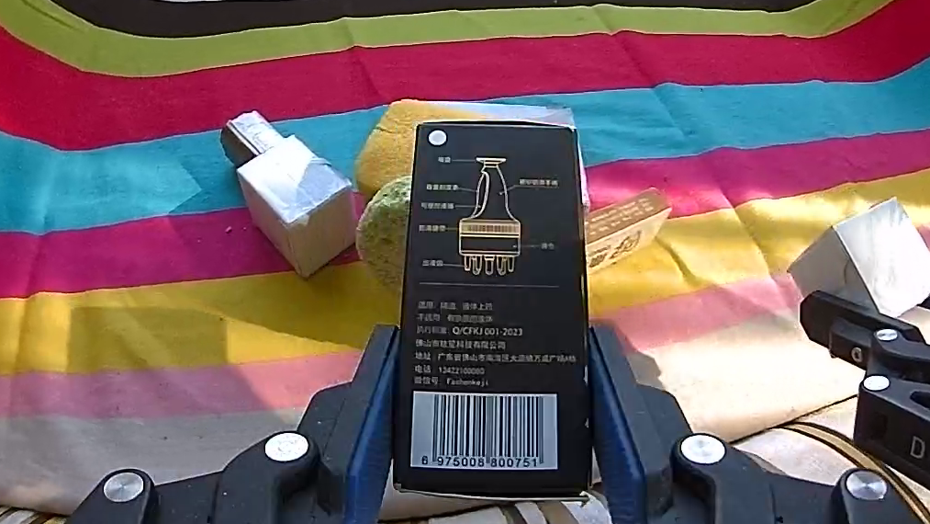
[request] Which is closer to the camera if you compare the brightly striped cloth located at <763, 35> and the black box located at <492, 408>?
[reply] black box
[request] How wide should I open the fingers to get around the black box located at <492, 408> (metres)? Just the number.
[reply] 0.036
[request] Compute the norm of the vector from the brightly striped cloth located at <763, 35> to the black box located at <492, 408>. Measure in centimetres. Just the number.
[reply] 44.7
